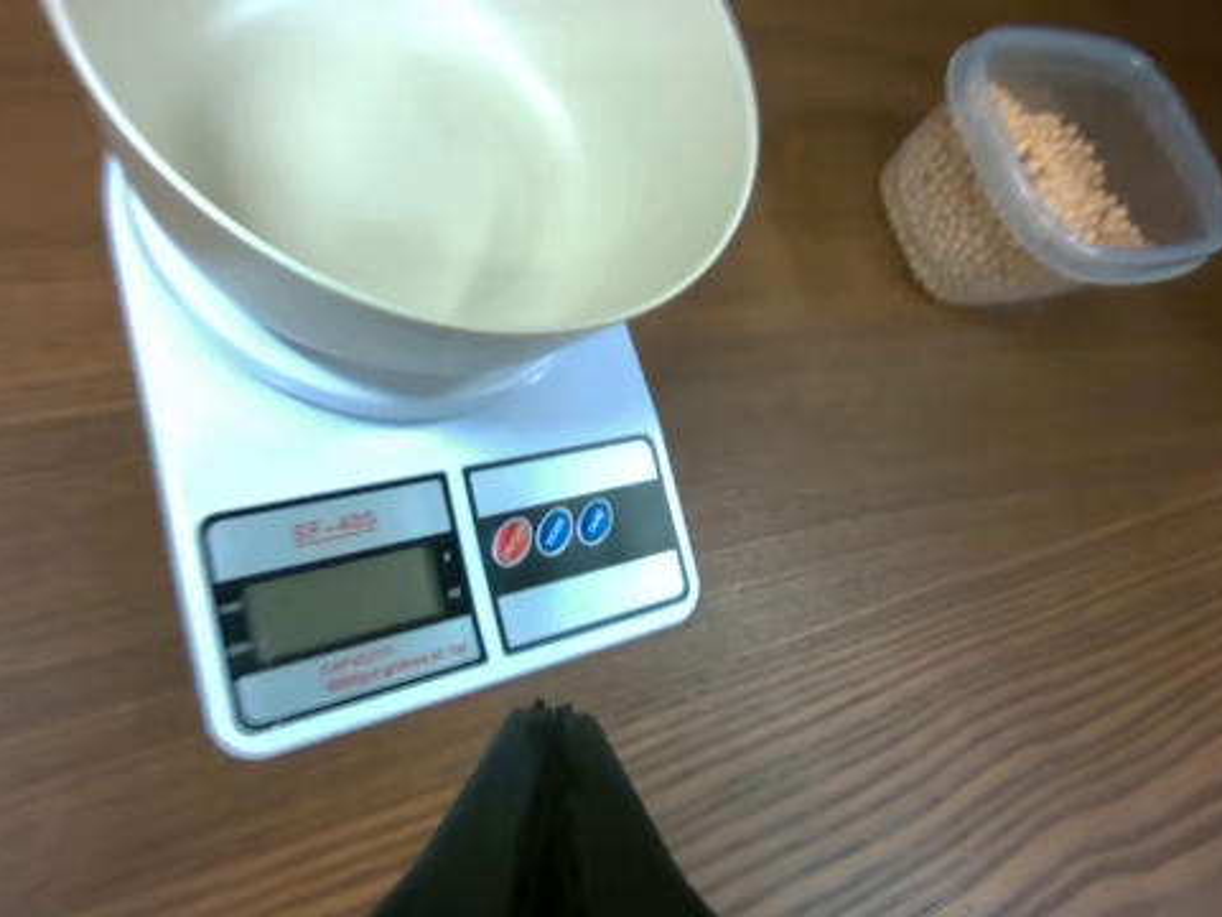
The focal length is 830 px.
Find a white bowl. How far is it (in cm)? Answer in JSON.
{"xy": [444, 174], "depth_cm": 25.4}
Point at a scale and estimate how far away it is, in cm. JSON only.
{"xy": [426, 533], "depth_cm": 23.3}
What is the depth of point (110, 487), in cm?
22.1
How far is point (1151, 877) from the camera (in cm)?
33.6
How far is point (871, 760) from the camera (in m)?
0.296
